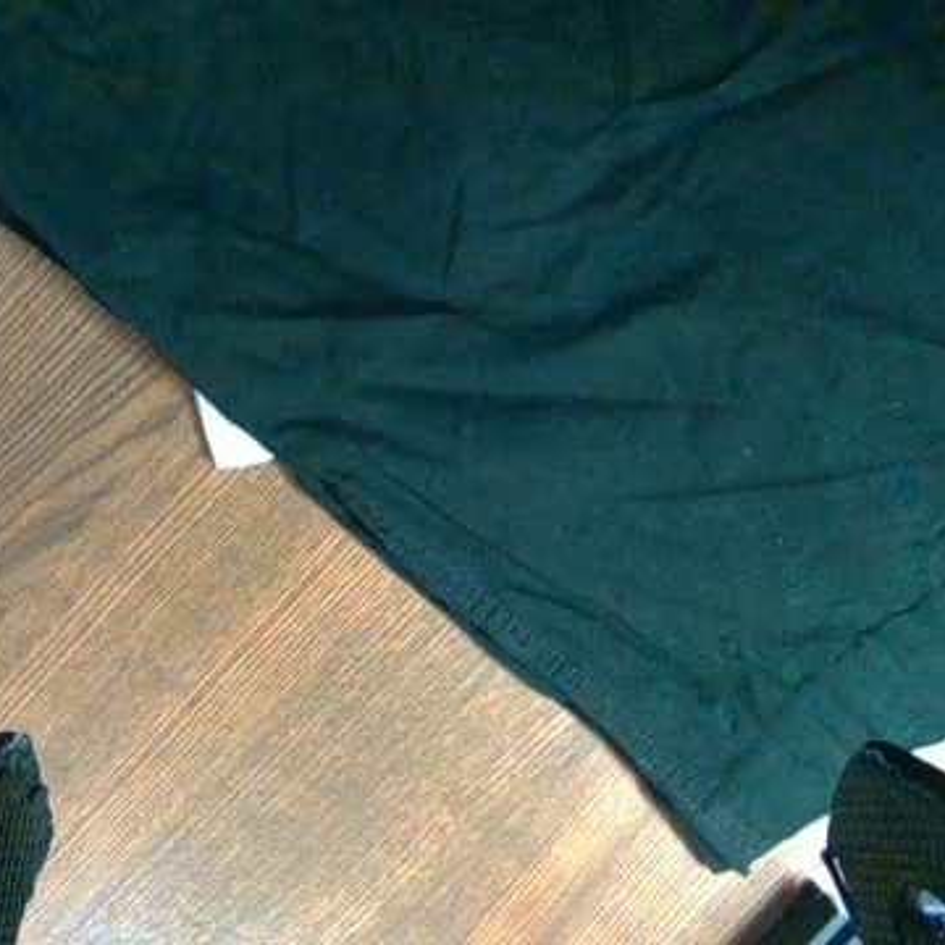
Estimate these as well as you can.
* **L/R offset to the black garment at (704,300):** 0.095 m right.
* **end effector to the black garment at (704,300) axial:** 0.236 m.
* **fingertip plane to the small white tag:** 0.208 m.
